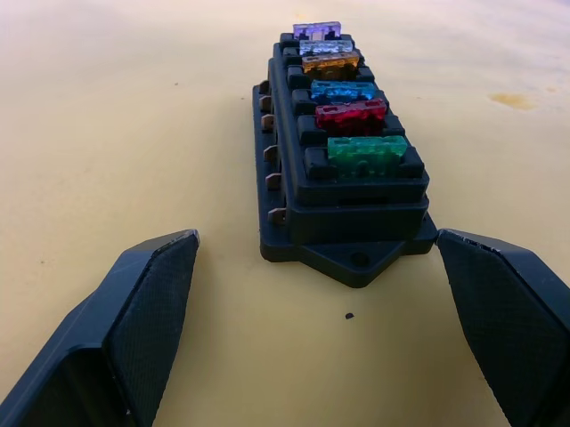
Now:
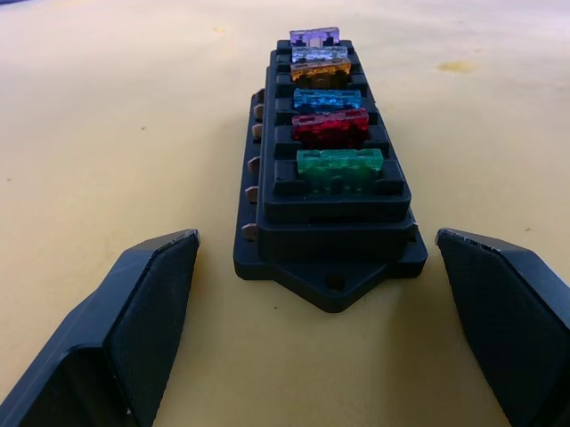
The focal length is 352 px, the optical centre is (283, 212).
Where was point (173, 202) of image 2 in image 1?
[161, 148]
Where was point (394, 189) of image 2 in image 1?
moved
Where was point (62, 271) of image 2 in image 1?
[56, 171]
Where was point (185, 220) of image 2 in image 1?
[161, 164]
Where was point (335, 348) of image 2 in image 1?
[203, 298]
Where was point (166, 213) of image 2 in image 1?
[151, 155]
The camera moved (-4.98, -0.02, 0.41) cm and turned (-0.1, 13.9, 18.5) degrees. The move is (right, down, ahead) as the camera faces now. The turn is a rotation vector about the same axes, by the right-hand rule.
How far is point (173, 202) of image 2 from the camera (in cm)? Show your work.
Same point in image 1: (161, 148)
Lens distortion: small
With the camera's turn undone = (161, 148) rotated by (0.1, -13.9, -18.5) degrees = (39, 201)
Shift in x = 39 − 173 = -134 px
Pixels from centre = 39 − 283 = -244 px
Depth = (focal length × move right − pixels from centre × move ahead) ÷ shift = (352 × (-4.98) − (-244) × 0.41) ÷ (-134) = (-1752.96 − (-100.04)) ÷ (-134) = -1652.92 ÷ (-134) = 12.3 cm
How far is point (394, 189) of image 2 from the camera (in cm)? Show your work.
Same point in image 1: it moved, so can't triangulate
Estimated depth ≈ 8.8 cm
